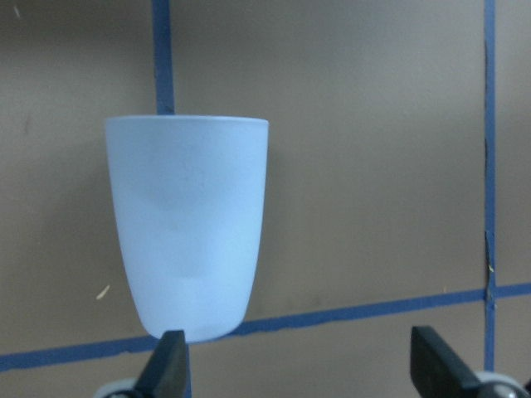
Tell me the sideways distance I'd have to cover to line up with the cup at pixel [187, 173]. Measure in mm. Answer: Around 46 mm left.
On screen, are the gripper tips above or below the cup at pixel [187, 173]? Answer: The gripper tips appear below the cup at pixel [187, 173] in the 2D image.
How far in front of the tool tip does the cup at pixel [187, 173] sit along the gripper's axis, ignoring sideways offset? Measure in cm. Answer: 0.9 cm along the approach axis.
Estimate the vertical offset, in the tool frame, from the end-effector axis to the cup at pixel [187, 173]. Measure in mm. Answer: You'd move 68 mm up.
